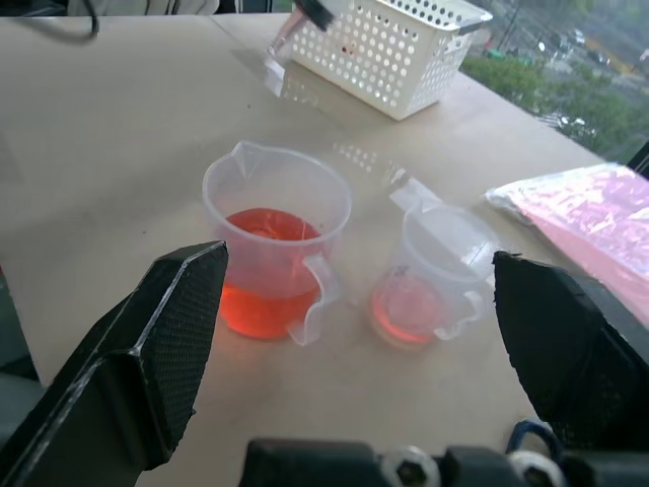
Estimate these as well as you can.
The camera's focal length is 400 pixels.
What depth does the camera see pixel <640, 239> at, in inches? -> 16.4 inches
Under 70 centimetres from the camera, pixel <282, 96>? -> yes
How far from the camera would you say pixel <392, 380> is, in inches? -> 10.6 inches
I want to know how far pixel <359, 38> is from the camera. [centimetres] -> 54.3 centimetres
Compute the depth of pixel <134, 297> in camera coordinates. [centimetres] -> 6.7 centimetres
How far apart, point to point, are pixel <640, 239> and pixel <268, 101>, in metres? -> 0.449 metres
